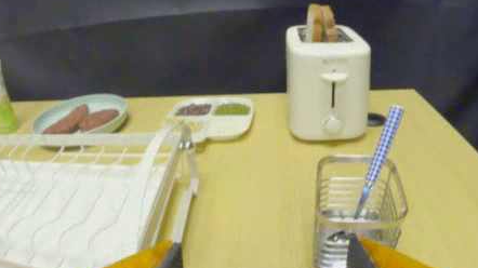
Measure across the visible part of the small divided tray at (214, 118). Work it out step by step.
Real size ≈ 13.9 cm
Opposite edges: (177, 119), (252, 119)
Size in pixels = 252 − 177 = 75 px
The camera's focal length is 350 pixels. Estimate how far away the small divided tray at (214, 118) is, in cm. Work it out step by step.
Distance from the camera = focal length × real size ÷ size in pixels = 350 × 13.9 ÷ 75 = 64.9 cm
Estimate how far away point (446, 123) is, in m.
0.60
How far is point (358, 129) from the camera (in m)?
0.54
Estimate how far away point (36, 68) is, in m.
0.80
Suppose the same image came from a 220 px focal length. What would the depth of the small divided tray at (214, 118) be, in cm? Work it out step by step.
Distance from the camera = focal length × real size ÷ size in pixels = 220 × 13.9 ÷ 75 = 40.8 cm
